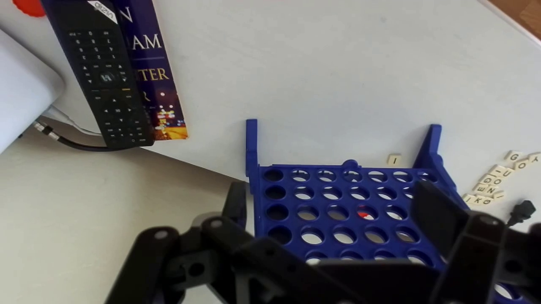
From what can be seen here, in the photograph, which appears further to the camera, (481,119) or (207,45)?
(481,119)

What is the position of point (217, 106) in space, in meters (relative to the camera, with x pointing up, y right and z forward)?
(0.062, -0.071, 0.403)

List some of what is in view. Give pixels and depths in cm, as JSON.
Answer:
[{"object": "dark blue book", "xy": [148, 63], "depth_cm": 33.6}]

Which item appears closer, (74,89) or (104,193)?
(74,89)

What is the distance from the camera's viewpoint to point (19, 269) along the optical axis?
30.1 cm

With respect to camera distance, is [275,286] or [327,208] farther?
[327,208]

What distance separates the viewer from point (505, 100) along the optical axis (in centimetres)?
42.6

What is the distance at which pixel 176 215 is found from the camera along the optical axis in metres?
0.443

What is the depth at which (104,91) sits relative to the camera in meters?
0.323

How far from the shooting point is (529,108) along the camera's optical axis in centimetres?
43.6

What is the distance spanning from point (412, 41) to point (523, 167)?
1.048 ft

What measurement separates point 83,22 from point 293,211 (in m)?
0.279

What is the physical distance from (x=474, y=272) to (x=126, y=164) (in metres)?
0.465

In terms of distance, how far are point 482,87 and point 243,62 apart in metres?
0.316

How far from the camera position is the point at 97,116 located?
341 millimetres

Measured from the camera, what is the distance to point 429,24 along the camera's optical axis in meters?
0.358

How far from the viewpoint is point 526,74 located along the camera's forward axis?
40.3 cm

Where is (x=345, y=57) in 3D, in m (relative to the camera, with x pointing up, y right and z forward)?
(0.117, 0.089, 0.375)
